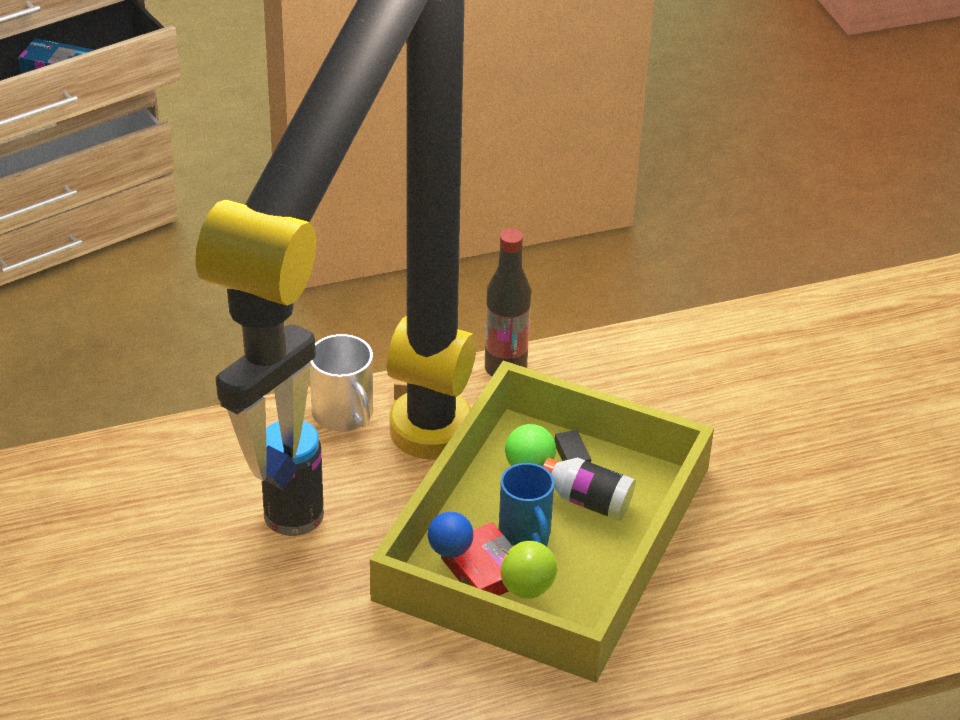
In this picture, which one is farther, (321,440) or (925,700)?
(925,700)

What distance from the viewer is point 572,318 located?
3943mm

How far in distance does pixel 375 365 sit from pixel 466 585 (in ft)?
4.774

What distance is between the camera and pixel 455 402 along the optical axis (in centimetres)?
266.4

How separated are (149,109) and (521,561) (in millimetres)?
1921

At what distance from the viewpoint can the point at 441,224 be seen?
2.434 meters

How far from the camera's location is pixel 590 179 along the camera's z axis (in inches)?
159.19

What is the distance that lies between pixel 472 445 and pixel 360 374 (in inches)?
6.87

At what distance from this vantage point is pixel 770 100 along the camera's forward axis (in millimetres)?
4522

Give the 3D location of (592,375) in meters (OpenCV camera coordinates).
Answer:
(0.156, 0.022, 2.803)

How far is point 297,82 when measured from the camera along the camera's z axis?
3.663 metres

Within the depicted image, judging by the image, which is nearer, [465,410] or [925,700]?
[465,410]

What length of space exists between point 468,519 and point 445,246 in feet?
1.203

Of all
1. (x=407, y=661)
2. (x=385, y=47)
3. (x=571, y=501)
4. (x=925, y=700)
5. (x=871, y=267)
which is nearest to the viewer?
(x=385, y=47)

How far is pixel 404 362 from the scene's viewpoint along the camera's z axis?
2587 millimetres

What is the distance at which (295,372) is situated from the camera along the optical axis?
6.897 ft

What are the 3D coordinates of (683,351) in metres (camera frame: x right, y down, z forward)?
(0.287, -0.012, 2.845)
